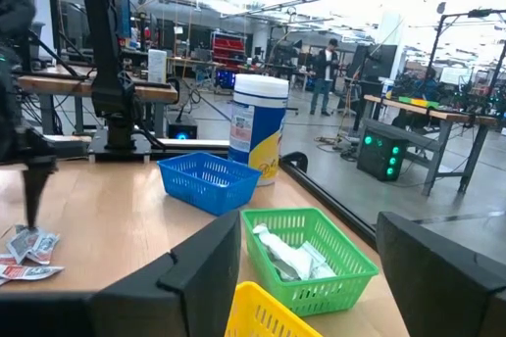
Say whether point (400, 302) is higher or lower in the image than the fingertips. lower
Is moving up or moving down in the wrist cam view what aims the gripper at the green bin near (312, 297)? down
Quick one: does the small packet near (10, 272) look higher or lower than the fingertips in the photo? lower
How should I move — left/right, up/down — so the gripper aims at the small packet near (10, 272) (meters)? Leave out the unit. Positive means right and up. -0.296, -0.160
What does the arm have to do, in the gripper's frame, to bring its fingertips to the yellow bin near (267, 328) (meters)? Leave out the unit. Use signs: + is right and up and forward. -0.018, -0.159, +0.111
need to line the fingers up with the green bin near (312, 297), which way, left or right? right
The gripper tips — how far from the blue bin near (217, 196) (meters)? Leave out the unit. 0.417
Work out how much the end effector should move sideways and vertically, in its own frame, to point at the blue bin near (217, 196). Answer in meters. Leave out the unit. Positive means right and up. -0.105, -0.153
